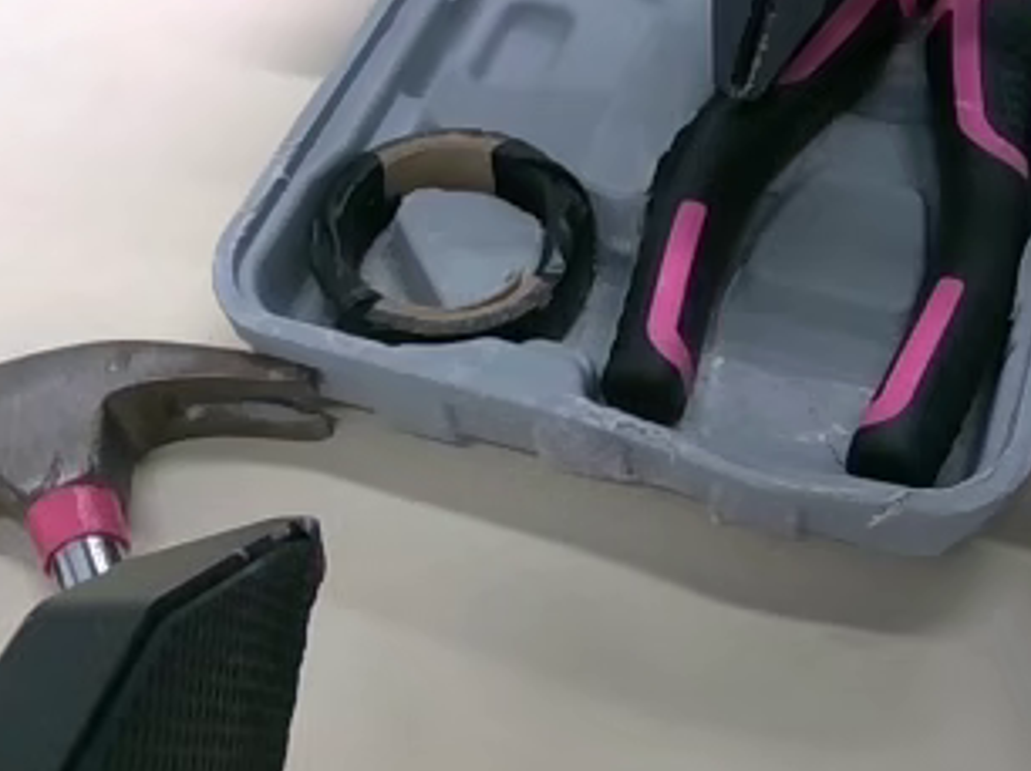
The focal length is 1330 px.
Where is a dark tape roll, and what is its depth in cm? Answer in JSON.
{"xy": [368, 186], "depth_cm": 20.7}
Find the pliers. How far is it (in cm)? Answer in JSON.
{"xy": [995, 42], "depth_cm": 21.5}
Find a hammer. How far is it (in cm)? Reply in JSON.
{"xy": [38, 439], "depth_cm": 18.5}
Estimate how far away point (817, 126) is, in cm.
21.6
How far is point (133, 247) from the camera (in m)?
0.22
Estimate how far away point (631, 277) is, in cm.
19.5
